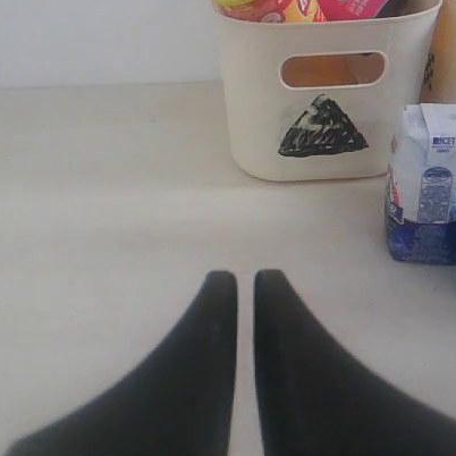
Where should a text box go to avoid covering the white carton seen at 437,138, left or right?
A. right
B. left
B. left
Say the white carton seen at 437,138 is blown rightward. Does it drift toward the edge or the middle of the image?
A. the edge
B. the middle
A. the edge
